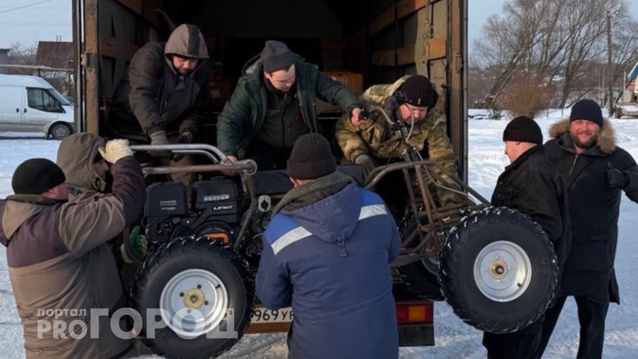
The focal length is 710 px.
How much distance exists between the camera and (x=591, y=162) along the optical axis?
14.0 feet

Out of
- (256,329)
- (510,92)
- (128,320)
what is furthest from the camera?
(510,92)

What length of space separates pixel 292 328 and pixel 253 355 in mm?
2063

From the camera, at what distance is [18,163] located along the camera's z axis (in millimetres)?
14961

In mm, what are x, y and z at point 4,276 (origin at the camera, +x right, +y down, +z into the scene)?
(-2928, 903, 6594)

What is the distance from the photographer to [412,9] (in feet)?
17.7

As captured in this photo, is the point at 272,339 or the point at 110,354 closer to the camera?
the point at 110,354

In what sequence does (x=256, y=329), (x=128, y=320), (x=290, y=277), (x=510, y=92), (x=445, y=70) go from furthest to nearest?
(x=510, y=92) > (x=445, y=70) > (x=256, y=329) > (x=128, y=320) > (x=290, y=277)

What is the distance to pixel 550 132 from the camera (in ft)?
15.4

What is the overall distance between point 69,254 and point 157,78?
1.85m

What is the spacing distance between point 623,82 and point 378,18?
4731cm

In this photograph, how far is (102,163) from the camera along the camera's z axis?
3242 millimetres

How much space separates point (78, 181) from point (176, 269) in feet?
1.92

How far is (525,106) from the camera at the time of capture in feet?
109

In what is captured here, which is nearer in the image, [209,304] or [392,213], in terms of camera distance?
[209,304]

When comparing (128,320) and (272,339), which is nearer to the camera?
(128,320)

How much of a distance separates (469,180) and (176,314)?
979cm

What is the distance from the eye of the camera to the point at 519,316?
129 inches

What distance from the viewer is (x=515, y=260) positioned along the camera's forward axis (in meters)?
3.31

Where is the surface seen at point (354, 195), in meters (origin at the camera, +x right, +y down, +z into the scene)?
(0.13, 0.06, 2.63)

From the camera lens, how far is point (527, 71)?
159ft

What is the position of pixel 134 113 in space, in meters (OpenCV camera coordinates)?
(-1.15, -0.41, 4.41)

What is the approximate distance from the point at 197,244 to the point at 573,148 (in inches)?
95.9
